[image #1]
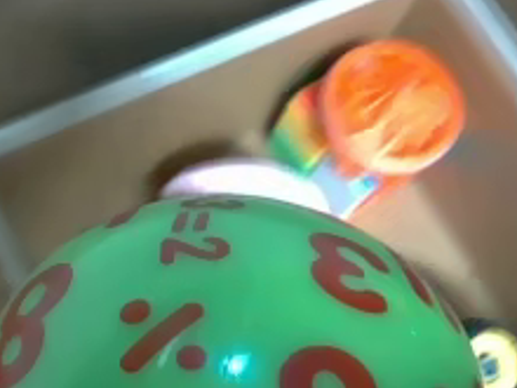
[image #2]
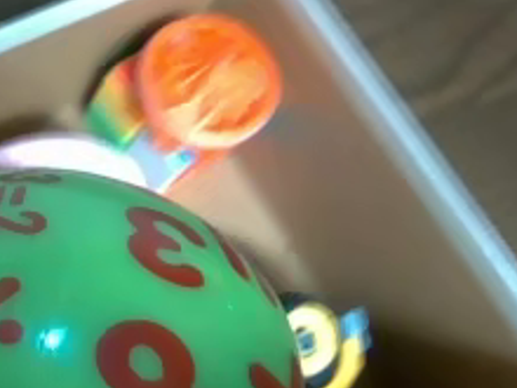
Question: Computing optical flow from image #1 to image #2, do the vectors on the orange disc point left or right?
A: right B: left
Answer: B

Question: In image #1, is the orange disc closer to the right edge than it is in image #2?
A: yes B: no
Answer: A

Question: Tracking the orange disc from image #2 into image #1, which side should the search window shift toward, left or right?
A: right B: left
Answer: A

